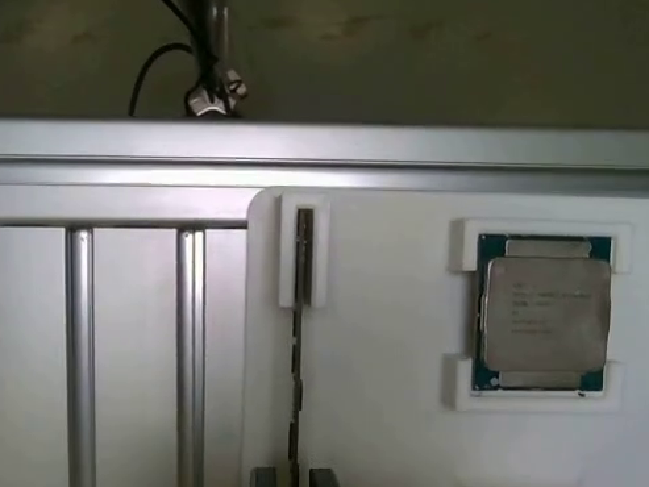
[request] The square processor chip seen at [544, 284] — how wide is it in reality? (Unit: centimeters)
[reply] approximately 4.4 cm
